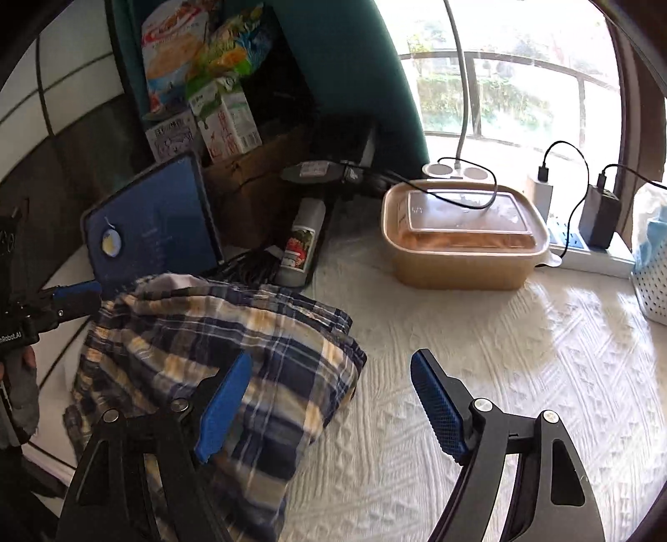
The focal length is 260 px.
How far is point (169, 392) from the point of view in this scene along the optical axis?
113 millimetres

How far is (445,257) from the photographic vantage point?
0.190 metres

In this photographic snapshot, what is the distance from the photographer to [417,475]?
127 millimetres

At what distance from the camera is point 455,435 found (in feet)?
0.201

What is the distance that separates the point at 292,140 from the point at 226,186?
0.356 feet

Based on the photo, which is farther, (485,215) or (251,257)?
(251,257)

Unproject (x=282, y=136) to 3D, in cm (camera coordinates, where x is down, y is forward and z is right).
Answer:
(-19.8, 29.7, -6.5)

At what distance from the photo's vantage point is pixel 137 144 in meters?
0.376

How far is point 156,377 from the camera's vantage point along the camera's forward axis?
0.122 m

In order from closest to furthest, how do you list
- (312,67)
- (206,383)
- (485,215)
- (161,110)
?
(206,383) < (485,215) < (312,67) < (161,110)

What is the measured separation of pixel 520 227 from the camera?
184mm

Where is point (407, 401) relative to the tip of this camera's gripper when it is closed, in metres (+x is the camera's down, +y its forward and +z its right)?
(0.048, 0.039, 0.054)

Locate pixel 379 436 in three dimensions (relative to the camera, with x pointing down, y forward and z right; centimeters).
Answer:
(10.4, 15.4, 3.4)

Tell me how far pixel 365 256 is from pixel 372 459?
0.212m

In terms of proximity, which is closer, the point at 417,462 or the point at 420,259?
the point at 417,462

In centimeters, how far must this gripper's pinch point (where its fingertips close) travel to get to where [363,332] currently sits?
9.5

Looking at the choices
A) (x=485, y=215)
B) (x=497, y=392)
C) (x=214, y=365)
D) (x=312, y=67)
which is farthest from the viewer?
(x=312, y=67)

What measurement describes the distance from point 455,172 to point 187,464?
0.339 metres

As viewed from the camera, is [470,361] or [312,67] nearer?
[470,361]

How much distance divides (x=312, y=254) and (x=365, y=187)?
9.2 cm

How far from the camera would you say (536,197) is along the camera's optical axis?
0.209 metres

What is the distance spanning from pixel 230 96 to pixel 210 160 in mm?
97

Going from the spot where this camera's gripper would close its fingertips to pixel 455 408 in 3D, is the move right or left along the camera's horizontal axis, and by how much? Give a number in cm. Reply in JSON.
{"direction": "right", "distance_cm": 3.8}

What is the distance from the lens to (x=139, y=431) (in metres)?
0.055

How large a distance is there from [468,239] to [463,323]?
0.072m

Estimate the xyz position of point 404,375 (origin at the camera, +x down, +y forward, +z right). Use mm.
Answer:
(69, 183, 56)

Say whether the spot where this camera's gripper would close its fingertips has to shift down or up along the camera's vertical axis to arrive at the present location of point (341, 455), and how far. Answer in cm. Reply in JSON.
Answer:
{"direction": "down", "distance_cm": 8.0}
